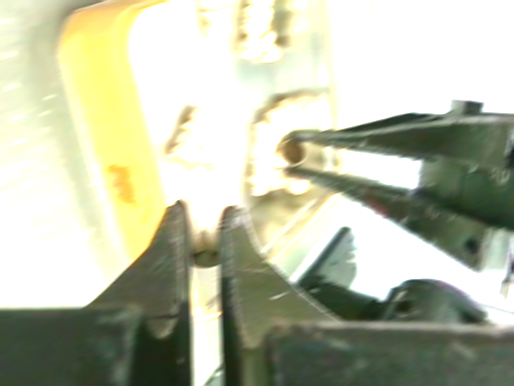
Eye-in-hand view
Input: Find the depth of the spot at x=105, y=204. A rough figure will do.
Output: 0.29 m
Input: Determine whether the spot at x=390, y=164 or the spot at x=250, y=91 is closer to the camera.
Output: the spot at x=250, y=91
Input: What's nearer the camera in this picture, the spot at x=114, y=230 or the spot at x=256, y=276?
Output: the spot at x=256, y=276
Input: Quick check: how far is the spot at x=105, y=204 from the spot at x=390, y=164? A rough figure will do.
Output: 0.44 m
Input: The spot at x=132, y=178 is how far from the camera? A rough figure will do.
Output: 0.27 m
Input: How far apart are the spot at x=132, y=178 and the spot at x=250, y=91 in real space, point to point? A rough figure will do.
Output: 0.15 m
